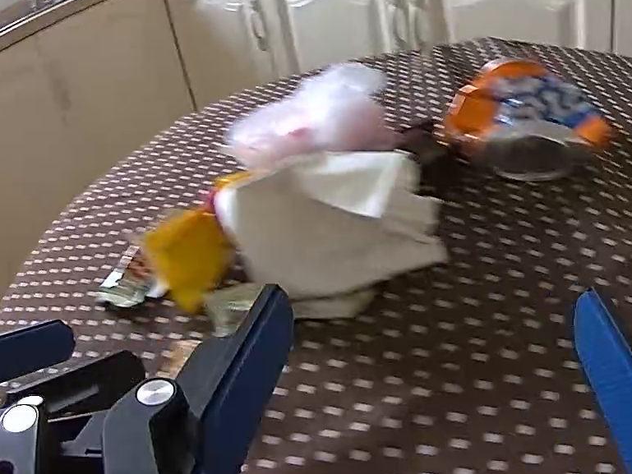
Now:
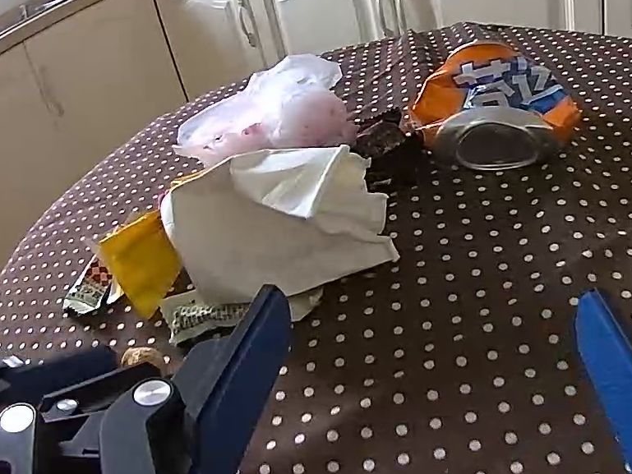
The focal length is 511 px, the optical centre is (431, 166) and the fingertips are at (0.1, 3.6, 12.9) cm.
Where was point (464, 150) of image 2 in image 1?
[504, 161]
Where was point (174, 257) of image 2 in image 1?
[224, 253]
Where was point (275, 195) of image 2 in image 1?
[340, 196]
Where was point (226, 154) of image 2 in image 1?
[270, 156]
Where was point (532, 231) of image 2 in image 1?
[566, 237]
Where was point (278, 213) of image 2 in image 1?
[345, 213]
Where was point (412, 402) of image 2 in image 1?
[454, 396]
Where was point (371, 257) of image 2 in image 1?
[424, 257]
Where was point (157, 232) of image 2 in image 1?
[204, 228]
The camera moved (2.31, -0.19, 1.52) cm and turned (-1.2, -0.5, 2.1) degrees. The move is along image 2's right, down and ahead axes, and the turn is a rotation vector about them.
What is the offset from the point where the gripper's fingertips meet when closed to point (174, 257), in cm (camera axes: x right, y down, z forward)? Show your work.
Match in image 1: (224, 253)
Lens distortion: too large to triangulate
Depth ~ 23.3 cm
Right of the camera ~ -13.0 cm
Down from the camera ~ 4.7 cm
Offset = (right, down, depth) - fingertips = (-13.0, 4.7, 23.3) - (0.1, 3.6, 12.9) = (-13.1, 1.1, 10.4) cm
Between the fingers? no
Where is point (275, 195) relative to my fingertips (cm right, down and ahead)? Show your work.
Match in image 1: (340, 196)
Lens distortion: small
With the camera's turn undone = (340, 196) rotated by (1.2, 0.5, -2.1) degrees = (346, 188)
Disparity in x = 346 - 275 = 71 px
Pixels from centre = 346 - 431 = -85 px
Depth = (focal length * move right - pixels from centre * move ahead) / disparity = (511 * 2.31 - (-85) * 1.52) / 71 = (1180.41 - (-129.2)) / 71 = 1309.61 / 71 = 18.4 cm
Right of the camera ~ -5.8 cm
Down from the camera ~ 1.1 cm
Offset = (right, down, depth) - fingertips = (-5.8, 1.1, 18.4) - (0.1, 3.6, 12.9) = (-5.9, -2.5, 5.5) cm
Between the fingers? no
